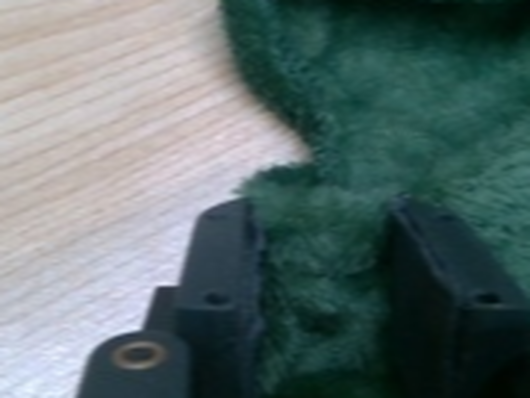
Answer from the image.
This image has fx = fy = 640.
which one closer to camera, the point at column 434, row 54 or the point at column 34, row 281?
the point at column 34, row 281
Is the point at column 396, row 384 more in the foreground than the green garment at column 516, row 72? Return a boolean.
true
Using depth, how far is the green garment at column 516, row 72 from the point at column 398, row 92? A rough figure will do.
26mm
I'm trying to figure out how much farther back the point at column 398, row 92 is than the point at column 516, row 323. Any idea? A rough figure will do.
59mm
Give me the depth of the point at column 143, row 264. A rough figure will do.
112mm
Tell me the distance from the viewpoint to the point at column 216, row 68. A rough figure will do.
130mm
